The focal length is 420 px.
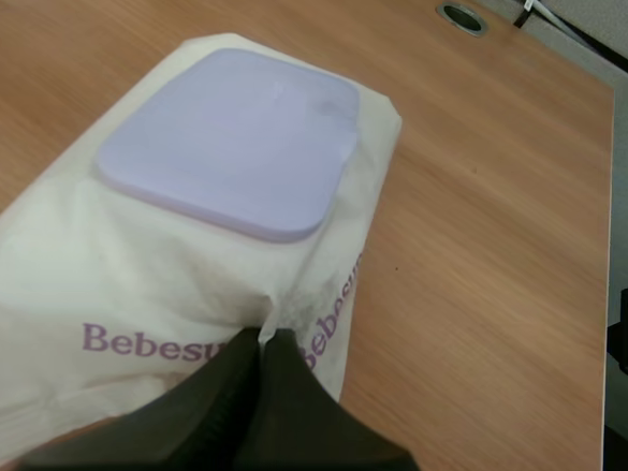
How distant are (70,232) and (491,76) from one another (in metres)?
0.461

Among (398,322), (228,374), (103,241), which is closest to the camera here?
(228,374)

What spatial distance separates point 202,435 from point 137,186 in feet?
0.235

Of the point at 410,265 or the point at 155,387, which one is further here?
the point at 410,265

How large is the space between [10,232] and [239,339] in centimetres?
6.9

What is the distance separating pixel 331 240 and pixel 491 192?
0.224 metres

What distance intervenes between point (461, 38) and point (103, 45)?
39.4 centimetres

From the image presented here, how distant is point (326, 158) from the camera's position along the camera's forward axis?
0.471 ft

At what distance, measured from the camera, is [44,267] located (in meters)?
0.107

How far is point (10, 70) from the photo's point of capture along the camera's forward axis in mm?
226

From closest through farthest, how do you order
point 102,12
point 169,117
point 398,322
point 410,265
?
point 169,117 < point 398,322 < point 410,265 < point 102,12

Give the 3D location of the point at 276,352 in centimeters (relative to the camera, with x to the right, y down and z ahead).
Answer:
(-0.9, 2.9, 10.4)

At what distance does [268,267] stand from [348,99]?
0.090 metres

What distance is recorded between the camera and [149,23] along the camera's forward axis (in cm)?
29.6

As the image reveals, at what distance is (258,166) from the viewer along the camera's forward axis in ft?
0.429

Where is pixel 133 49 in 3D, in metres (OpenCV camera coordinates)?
(-0.119, -0.122, 0.272)

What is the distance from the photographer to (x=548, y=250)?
30.4 centimetres

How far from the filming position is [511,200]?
32.6 cm

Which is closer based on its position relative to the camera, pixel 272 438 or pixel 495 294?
pixel 272 438

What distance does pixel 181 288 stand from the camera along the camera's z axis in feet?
0.365

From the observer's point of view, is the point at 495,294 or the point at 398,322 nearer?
the point at 398,322

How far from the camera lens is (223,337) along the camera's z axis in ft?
0.381

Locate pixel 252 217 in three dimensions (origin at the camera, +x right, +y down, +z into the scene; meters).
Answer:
(-0.017, -0.005, 0.118)
